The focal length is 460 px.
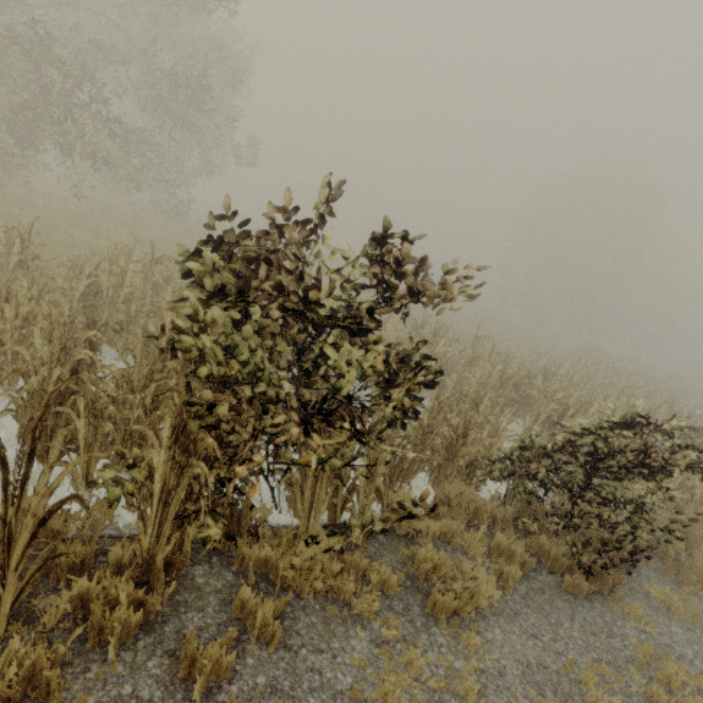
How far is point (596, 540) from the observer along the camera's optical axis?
6936 millimetres

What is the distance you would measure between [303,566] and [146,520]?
154cm

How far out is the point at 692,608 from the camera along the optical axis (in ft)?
23.4

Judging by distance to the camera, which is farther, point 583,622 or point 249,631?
point 583,622

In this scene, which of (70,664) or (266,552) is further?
(266,552)

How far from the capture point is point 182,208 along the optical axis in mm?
26452

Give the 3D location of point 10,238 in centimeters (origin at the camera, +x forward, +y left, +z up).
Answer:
(859, 662, 217)

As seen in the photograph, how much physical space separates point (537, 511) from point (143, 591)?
620 cm

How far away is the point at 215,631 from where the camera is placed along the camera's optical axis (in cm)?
369

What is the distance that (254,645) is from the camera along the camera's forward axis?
12.2 ft

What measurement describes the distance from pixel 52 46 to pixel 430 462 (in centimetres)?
1679

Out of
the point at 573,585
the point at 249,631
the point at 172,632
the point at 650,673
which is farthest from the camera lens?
the point at 573,585

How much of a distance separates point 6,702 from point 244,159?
30331mm

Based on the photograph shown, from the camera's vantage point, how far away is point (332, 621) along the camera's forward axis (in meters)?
4.27

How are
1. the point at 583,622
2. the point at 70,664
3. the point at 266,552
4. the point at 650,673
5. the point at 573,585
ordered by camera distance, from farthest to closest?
the point at 573,585, the point at 583,622, the point at 650,673, the point at 266,552, the point at 70,664

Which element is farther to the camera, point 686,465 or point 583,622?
point 686,465

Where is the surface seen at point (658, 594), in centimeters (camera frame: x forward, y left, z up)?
(705, -454, -363)

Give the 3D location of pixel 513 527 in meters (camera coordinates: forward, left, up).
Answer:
(7.26, -2.49, -2.76)

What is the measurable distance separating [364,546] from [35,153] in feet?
60.2

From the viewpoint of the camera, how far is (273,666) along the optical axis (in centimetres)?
360

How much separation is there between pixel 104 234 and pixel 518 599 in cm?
1770

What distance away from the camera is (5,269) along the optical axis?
844 cm

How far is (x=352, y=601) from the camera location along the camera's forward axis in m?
4.62
